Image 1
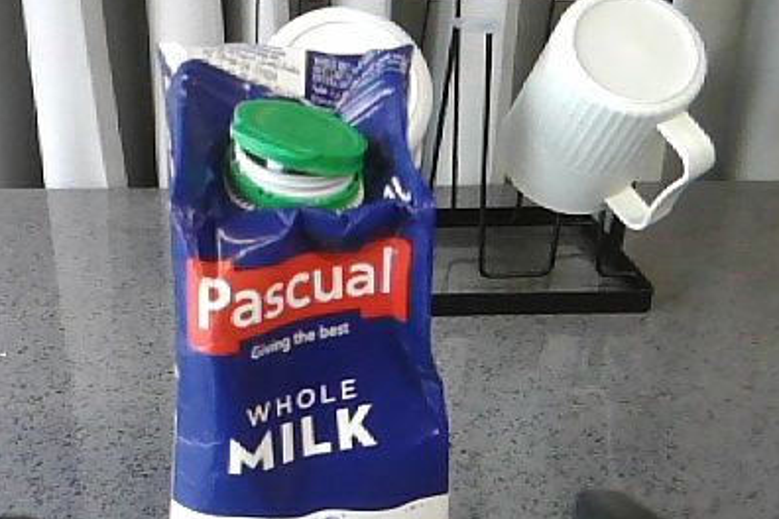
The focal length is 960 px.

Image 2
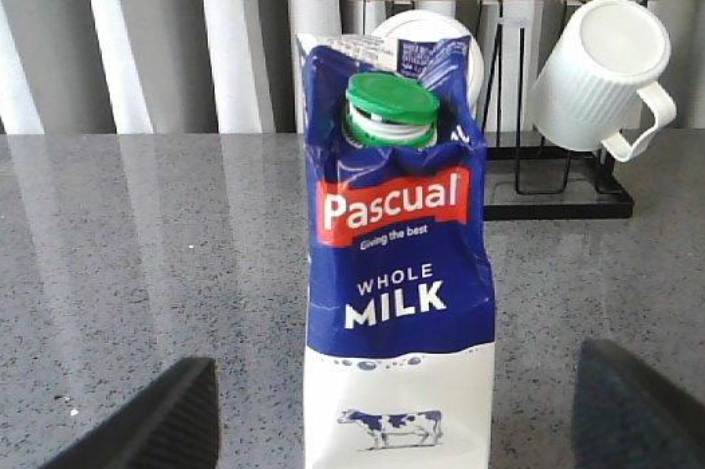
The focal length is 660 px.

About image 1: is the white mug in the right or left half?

Right

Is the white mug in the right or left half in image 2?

Right

